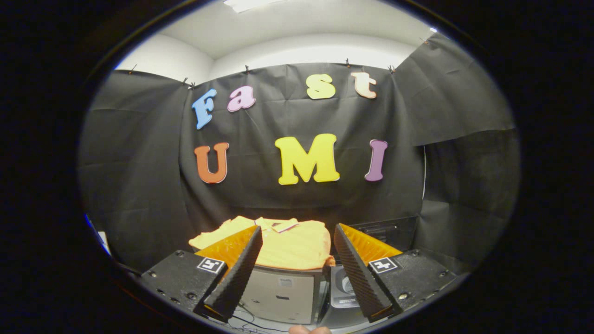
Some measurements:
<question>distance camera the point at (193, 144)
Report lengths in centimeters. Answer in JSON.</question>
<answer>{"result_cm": 93.3}</answer>
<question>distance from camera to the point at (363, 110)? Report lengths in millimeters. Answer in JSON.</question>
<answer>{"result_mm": 810}</answer>
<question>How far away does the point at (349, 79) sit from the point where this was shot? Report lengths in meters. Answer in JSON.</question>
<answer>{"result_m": 0.815}</answer>
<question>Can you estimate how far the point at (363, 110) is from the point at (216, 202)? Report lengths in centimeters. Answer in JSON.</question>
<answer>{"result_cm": 123.5}</answer>
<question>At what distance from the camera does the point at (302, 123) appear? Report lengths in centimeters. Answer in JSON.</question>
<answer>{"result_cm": 86.5}</answer>
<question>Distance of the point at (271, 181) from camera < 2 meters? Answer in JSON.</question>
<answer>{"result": true}</answer>
